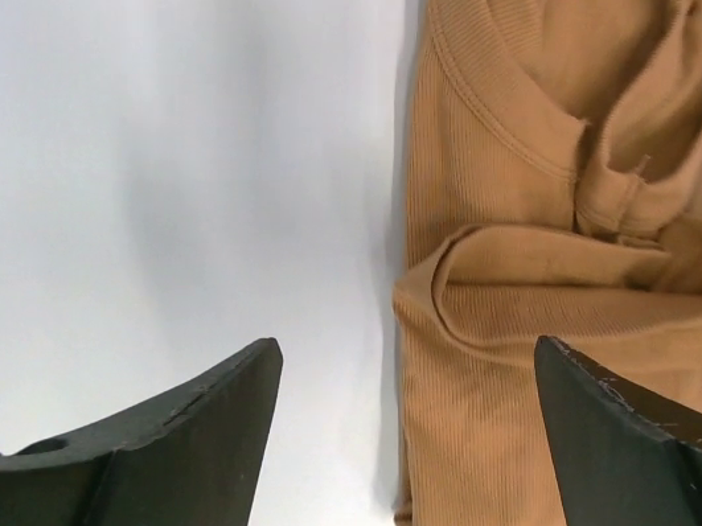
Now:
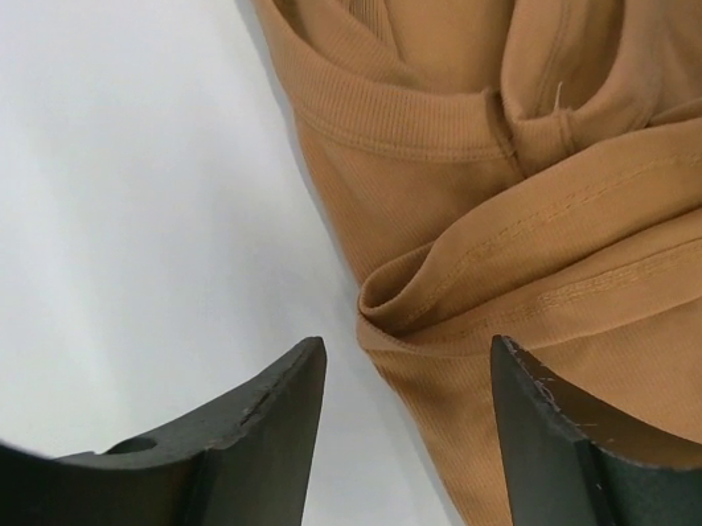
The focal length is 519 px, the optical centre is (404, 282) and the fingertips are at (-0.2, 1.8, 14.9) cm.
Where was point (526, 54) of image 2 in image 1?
[629, 113]
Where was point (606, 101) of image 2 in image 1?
[667, 188]
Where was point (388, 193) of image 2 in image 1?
[476, 163]
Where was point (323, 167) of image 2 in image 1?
[431, 108]
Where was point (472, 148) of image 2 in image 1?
[554, 164]
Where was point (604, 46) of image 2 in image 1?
[670, 136]
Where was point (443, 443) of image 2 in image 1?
[422, 382]
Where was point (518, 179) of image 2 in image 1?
[568, 204]
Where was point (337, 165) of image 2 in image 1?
[448, 117]
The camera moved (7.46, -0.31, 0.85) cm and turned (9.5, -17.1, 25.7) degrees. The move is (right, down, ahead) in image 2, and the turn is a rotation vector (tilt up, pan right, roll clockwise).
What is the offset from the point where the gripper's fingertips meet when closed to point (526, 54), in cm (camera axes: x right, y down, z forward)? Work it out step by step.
Same point in image 1: (629, 113)
Lens distortion: small
Without the rotation = (629, 113) rotated by (-9.5, 17.1, -25.7) degrees = (724, 58)
Parallax in x = 724 - 526 = 198 px
Pixels from centre = 724 - 404 = 320 px
Depth = (focal length * move right - pixels from centre * move ahead) / parallax = (519 * 7.46 - 320 * 0.85) / 198 = (3871.74 - 272) / 198 = 3599.74 / 198 = 18.2 cm
Right of the camera = (x - centre x) * depth / focal length = (526 - 404) * 18.2 / 519 = 4.3 cm
Down from the camera = (y - centre y) * depth / focal length = (54 - 282) * 18.2 / 519 = -8.0 cm
Offset = (right, down, depth) - fingertips = (4.3, -8.0, 18.2) - (-0.2, 1.8, 14.9) = (4.5, -9.8, 3.3) cm
Between the fingers? no
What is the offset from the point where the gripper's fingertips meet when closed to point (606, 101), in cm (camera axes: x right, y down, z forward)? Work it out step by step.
Same point in image 1: (667, 188)
Lens distortion: small
Without the rotation = (667, 188) rotated by (-9.5, 17.1, -25.7) degrees = (816, 103)
Parallax in x = 816 - 606 = 210 px
Pixels from centre = 816 - 404 = 412 px
Depth = (focal length * move right - pixels from centre * move ahead) / parallax = (519 * 7.46 - 412 * 0.85) / 210 = (3871.74 - 350.2) / 210 = 3521.54 / 210 = 16.8 cm
Right of the camera = (x - centre x) * depth / focal length = (606 - 404) * 16.8 / 519 = 6.5 cm
Down from the camera = (y - centre y) * depth / focal length = (101 - 282) * 16.8 / 519 = -5.9 cm
Offset = (right, down, depth) - fingertips = (6.5, -5.9, 16.8) - (-0.2, 1.8, 14.9) = (6.7, -7.7, 1.9) cm
Between the fingers? no
